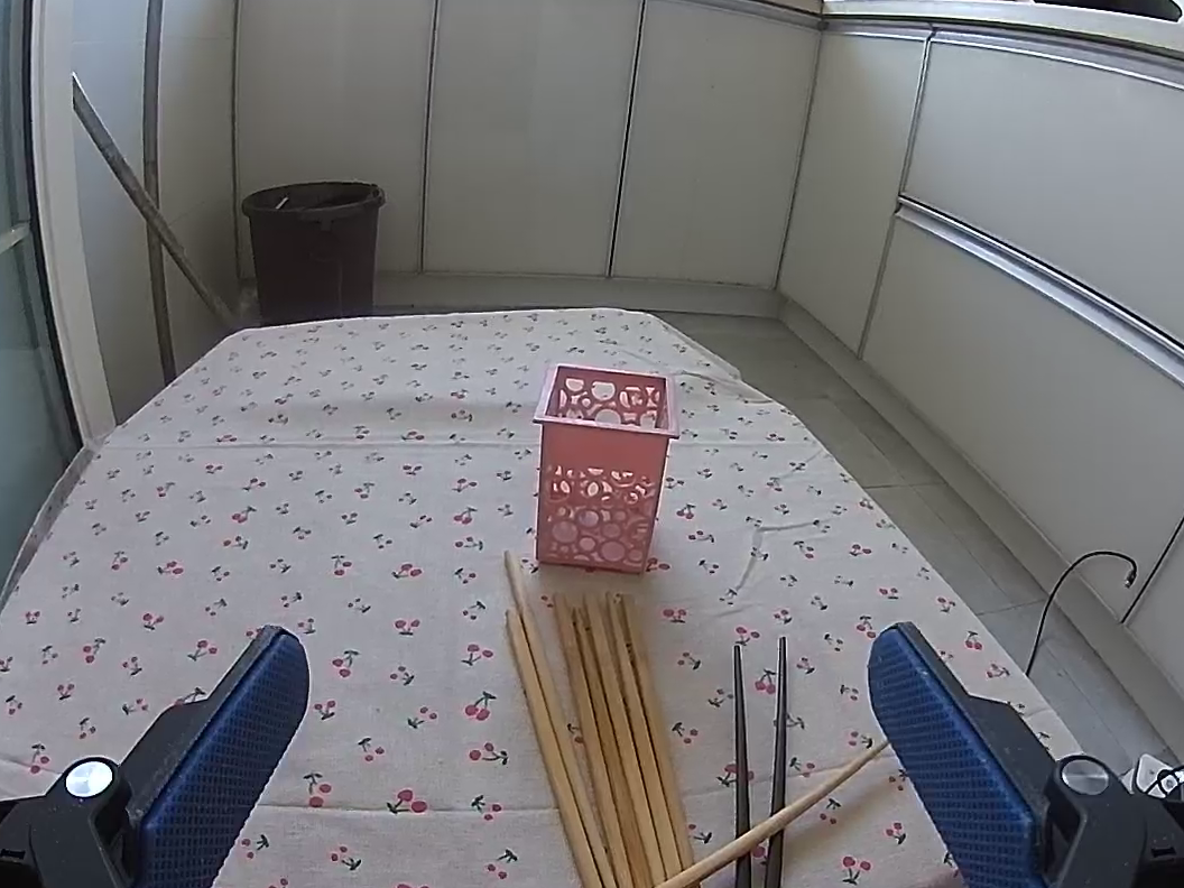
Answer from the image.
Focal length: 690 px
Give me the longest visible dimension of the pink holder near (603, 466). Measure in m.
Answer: 0.123
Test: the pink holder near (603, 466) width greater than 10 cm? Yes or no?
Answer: No.
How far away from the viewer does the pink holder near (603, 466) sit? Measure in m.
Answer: 0.377
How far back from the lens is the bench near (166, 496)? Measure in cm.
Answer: 42.2
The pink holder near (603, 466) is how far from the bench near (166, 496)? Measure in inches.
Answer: 12.2
